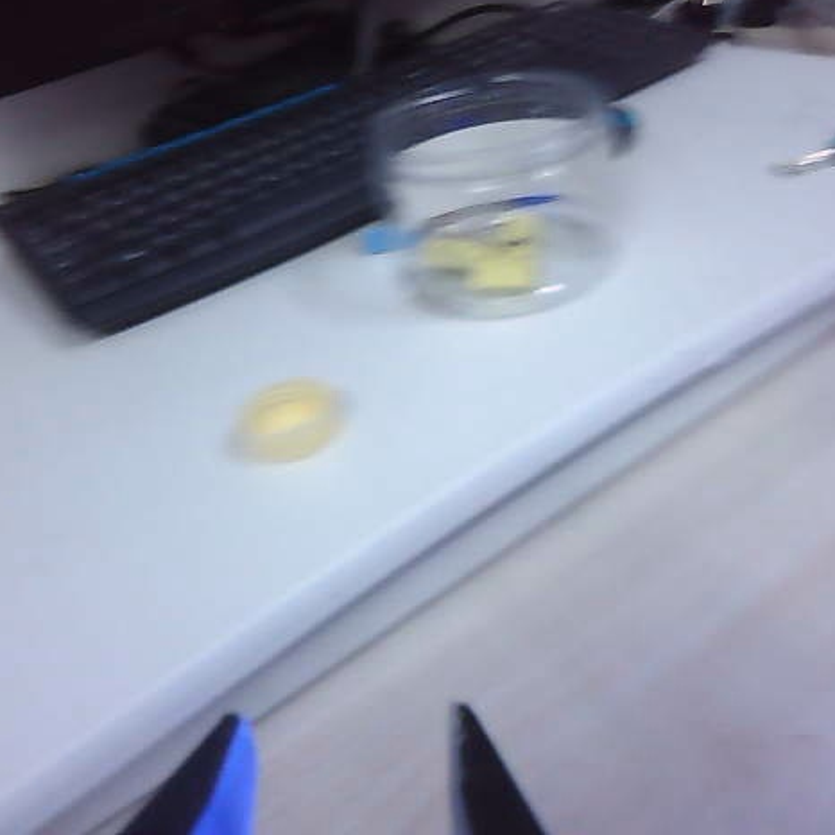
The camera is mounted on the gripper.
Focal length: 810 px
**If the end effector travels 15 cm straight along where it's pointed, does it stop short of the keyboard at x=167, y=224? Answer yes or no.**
Yes

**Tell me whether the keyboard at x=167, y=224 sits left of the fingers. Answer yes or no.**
Yes

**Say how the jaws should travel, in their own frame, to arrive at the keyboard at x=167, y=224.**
Left 12.4 cm / down 3.7 cm / forward 33.0 cm

